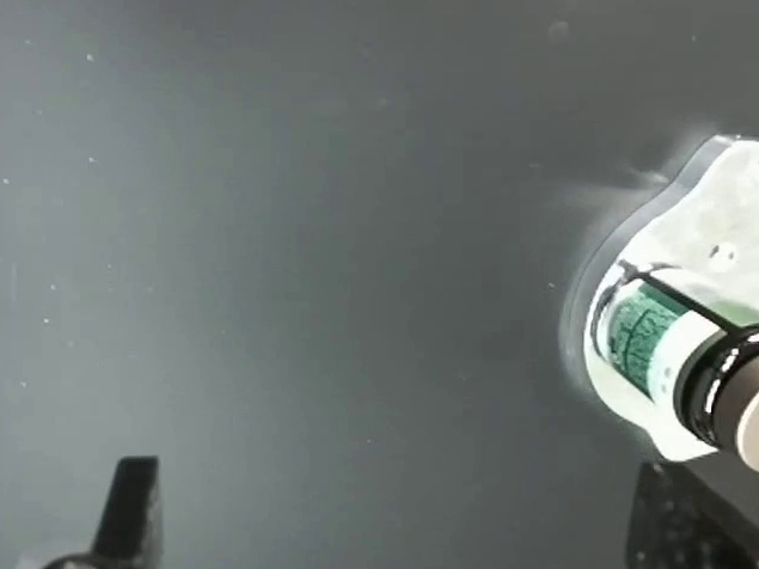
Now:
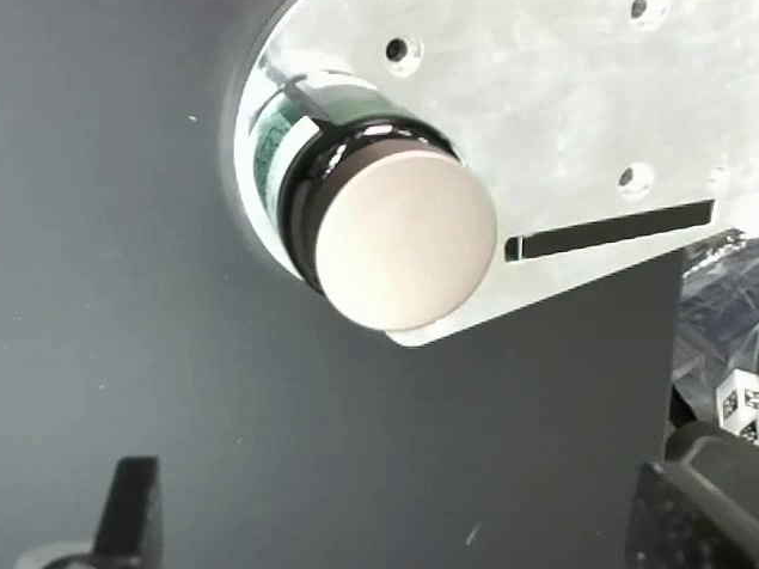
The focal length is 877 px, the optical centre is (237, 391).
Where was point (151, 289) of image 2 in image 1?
[485, 404]
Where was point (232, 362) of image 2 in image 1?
[527, 461]
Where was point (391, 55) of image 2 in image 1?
[711, 255]
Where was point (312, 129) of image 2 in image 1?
[711, 328]
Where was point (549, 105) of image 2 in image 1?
out of view
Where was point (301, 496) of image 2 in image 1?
[550, 567]
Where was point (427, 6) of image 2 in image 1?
[747, 225]
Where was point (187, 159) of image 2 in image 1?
[537, 312]
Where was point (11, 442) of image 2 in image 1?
[349, 512]
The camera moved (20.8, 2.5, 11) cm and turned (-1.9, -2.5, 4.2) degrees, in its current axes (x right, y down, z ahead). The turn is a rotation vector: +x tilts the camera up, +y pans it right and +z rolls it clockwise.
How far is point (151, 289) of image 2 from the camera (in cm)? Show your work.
Match in image 1: (485, 404)
Lens distortion: small
Without the rotation = (485, 404) rotated by (1.9, 2.5, -4.2) degrees = (526, 355)
Shift in x = 526 - 151 = 375 px
Pixels from centre = 526 - 237 = 289 px
Depth = (focal length * move right - pixels from centre * move ahead) / shift = (877 * 20.8 - 289 * 11) / 375 = (18241.6 - 3179) / 375 = 15062.6 / 375 = 40.2 cm
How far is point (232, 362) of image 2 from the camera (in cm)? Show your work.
Match in image 1: (527, 461)
Lens distortion: small
Without the rotation = (527, 461) rotated by (1.9, 2.5, -4.2) degrees = (573, 410)
Shift in x = 573 - 232 = 341 px
Pixels from centre = 573 - 237 = 336 px
Depth = (focal length * move right - pixels from centre * move ahead) / shift = (877 * 20.8 - 336 * 11) / 341 = (18241.6 - 3696) / 341 = 14545.6 / 341 = 42.7 cm
